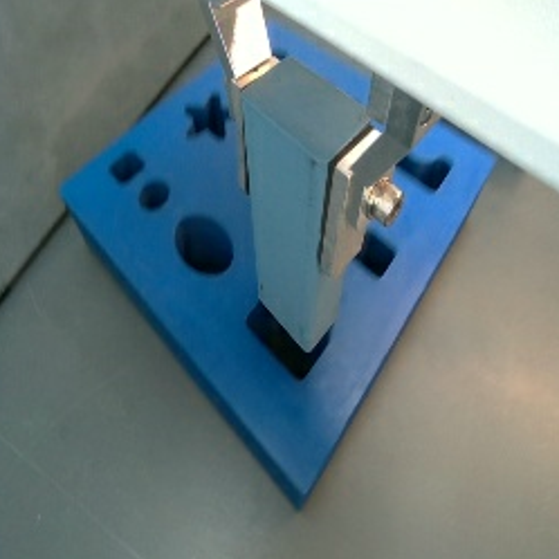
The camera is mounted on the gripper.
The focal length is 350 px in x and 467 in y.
What's the camera depth reading for the dark-blue board at [160, 275]?
A: 21.6 centimetres
B: 13.9 centimetres
A
In three-dimensional space, how far apart are pixel [102, 342] and the dark-blue board at [160, 275]?
A: 10.4 centimetres
B: 7.4 centimetres
C: 5.3 centimetres
D: 14.6 centimetres
B
how far is pixel [418, 326] from pixel [16, 283] in real life
A: 22.1 centimetres
B: 43.6 centimetres
C: 31.1 centimetres
C
Can you see whether pixel [418, 326] or pixel [124, 55] is farther from the camera?
A: pixel [418, 326]
B: pixel [124, 55]
B
